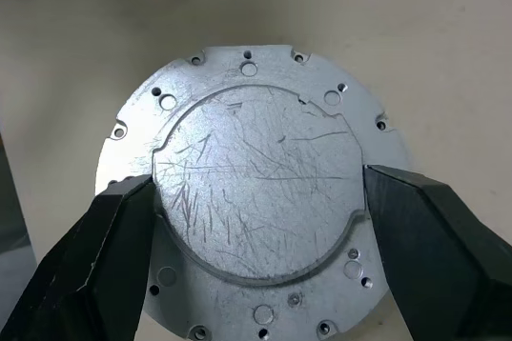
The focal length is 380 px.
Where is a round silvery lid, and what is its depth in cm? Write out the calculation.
Location: (256, 137)
Opposite edges: (99, 168), (367, 216)
Span in the image = sqrt((367 - 99)^2 + (216 - 168)^2) = 272 px
True span: about 7.3 cm
Distance = focal length * true span / span in the image = 380 * 7.3 / 272 = 10.2 cm
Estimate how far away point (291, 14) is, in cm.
16.0
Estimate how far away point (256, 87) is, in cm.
10.7
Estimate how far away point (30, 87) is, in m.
0.15
